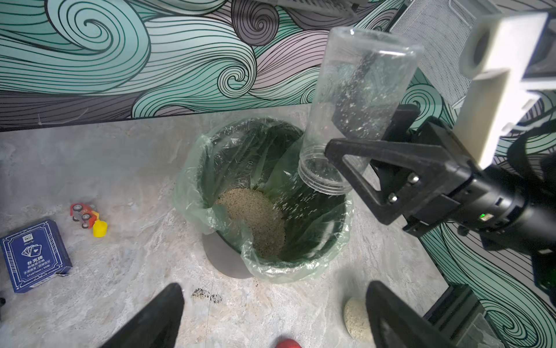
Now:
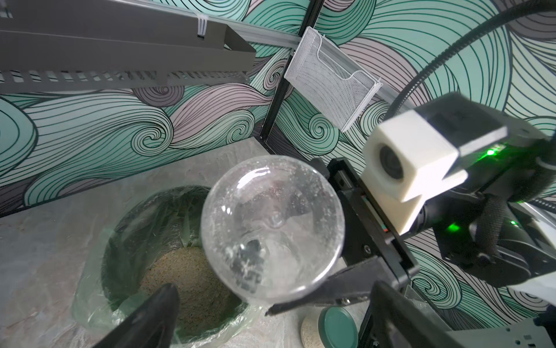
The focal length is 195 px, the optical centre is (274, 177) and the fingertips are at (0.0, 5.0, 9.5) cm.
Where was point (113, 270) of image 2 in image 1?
[204, 176]
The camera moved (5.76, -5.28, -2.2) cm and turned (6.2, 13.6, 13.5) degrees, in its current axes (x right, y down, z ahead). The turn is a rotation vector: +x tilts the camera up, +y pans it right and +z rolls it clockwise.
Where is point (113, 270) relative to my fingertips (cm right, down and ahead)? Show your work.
Same point in image 1: (204, 176)
Lens distortion: small, but non-square pixels can throw off triangulation
Depth ~ 22.5 cm
Right of the camera ~ -18.6 cm
Down from the camera ~ 10.0 cm
Offset = (right, down, depth) - fingertips = (-18.6, 10.0, 22.5) - (0.0, 5.0, 9.5) = (-18.6, 5.0, 13.0) cm
Between the fingers? no
